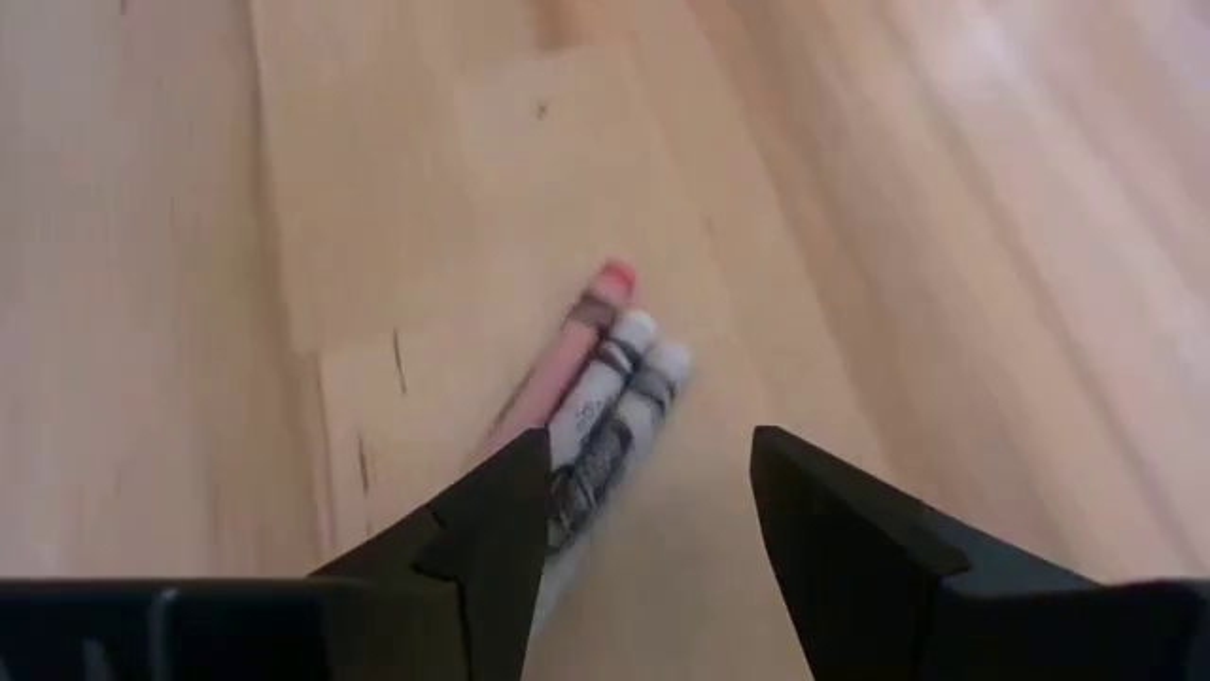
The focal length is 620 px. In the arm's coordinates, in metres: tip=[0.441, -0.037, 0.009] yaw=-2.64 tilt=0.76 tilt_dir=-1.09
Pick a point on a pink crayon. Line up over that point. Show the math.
Pink crayon: pixel (602, 301)
Where the gripper would land: (652, 464)
Error right in the picture ~ -0.010 m
Error up in the picture ~ 0.035 m
Picture right, in the arm's axes = (cos(yaw), sin(yaw)) = (cos(-2.64), sin(-2.64)) = (-0.877, -0.481)
Picture up, in the arm's axes = (-sin(yaw), cos(yaw)) = (0.481, -0.877)
Move = error right * picture right + error up * picture up = -0.010 * (-0.877, -0.481) + 0.035 * (0.481, -0.877) = (0.026, -0.026) m
Target = tip + move = (0.441, -0.037) + (0.026, -0.026) = (0.467, -0.063) m
Distance to move = sqrt(0.026**2 + (-0.026)**2) = 0.037 m
Already lined up (within 0.02 m)? 0.037 >= 0.02, so no
